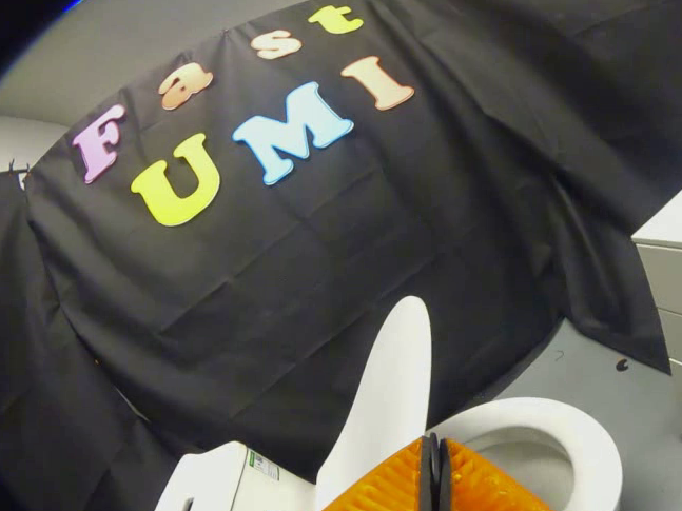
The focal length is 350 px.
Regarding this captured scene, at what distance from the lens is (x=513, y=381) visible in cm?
91.3

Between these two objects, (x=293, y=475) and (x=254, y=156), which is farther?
(x=254, y=156)

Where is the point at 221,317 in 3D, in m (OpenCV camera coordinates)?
(-0.385, 0.206, 1.035)

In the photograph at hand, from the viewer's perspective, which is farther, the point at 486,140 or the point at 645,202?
the point at 486,140

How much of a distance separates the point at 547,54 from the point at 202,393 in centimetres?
158.3

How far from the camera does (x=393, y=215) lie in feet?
3.526

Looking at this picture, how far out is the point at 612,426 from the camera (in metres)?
0.509

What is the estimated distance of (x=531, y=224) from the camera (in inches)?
40.87

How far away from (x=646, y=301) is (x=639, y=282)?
7.4 centimetres

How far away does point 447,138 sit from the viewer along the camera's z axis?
1092 mm

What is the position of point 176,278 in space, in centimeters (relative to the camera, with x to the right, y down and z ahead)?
(-54.6, 6.6, 104.2)

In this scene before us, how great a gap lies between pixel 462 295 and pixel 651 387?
2.173 ft

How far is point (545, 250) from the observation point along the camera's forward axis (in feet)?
3.440

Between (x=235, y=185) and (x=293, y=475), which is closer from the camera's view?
(x=293, y=475)

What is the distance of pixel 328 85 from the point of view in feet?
3.669

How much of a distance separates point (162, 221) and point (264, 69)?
72.6 cm

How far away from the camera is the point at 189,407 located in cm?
95.2
